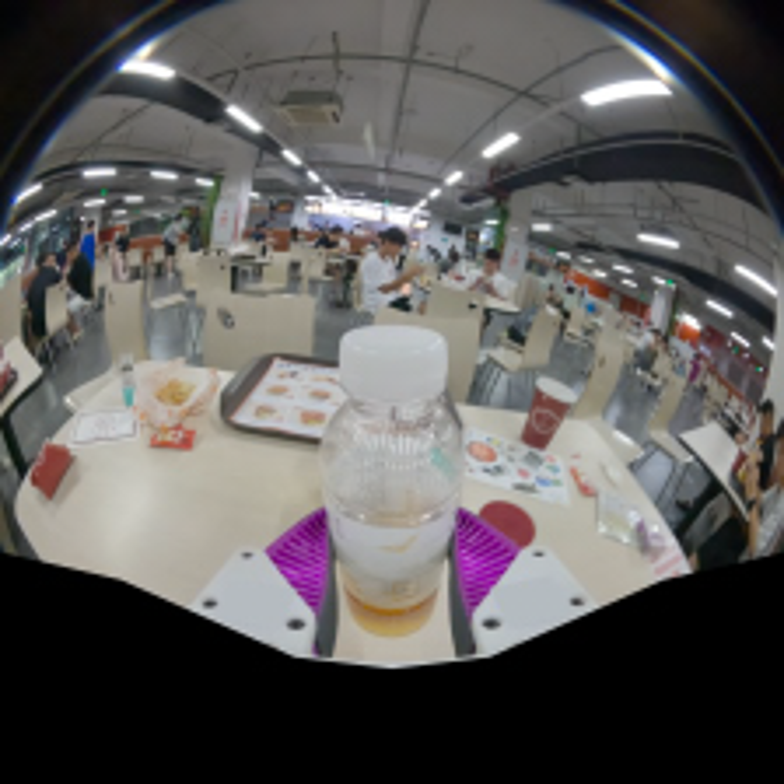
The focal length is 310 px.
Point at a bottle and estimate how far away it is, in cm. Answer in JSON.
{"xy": [393, 456], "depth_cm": 9.3}
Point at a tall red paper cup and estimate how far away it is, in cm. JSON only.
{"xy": [551, 404], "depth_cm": 50.9}
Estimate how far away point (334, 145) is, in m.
4.87
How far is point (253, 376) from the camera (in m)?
0.57
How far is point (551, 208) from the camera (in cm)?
565.9
